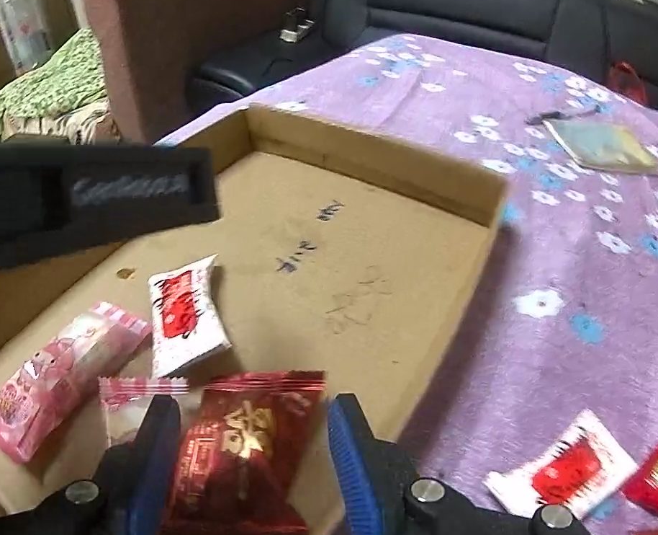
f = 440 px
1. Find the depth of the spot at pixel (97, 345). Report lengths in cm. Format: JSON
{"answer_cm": 18.3}
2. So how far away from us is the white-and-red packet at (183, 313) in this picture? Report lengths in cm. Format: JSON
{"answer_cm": 19.8}
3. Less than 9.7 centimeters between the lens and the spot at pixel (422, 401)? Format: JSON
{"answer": false}
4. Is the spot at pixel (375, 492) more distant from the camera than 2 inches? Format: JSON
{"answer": true}
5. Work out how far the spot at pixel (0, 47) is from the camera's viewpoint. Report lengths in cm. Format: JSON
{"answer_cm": 207.7}
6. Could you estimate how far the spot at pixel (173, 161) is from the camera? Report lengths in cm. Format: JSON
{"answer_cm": 9.0}
